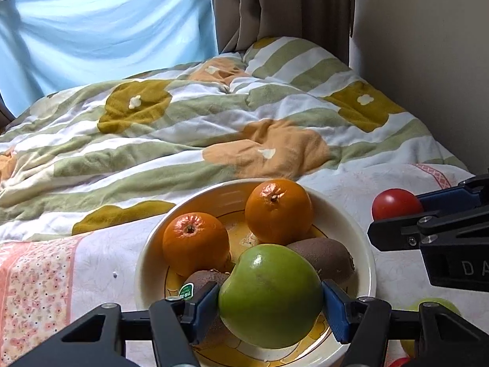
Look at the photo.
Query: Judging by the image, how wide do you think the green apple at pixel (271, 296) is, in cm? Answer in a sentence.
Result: To fit around the green apple at pixel (271, 296), the fingers should spread 4.4 cm.
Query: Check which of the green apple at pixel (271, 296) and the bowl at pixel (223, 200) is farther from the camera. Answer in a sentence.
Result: Between the green apple at pixel (271, 296) and the bowl at pixel (223, 200), the greater distance from the camera belongs to the bowl.
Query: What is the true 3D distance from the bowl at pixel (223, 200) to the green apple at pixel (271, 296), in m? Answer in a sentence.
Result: The straight-line distance between the bowl at pixel (223, 200) and the green apple at pixel (271, 296) is 0.191 m.
